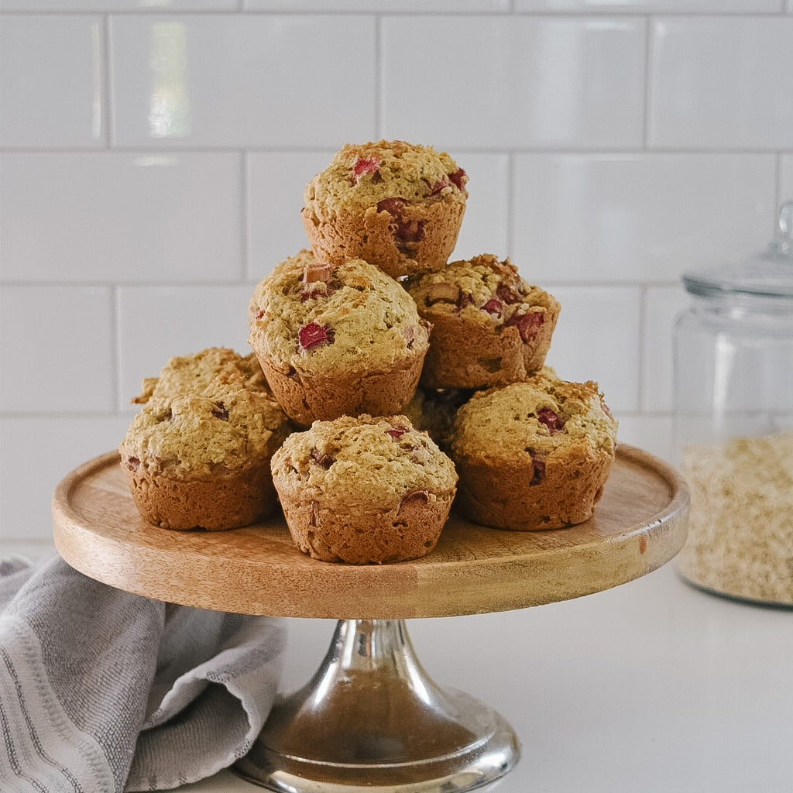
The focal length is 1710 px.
- the golden brown muffin top @ (362, 462) length estimate: 74 mm
- the cake stand wooden rim @ (371, 592) real-world length: 254 mm
- estimated width of the stack of muffin @ (378, 383): 195 mm
- the muffin @ (364, 490) physical width: 74 mm
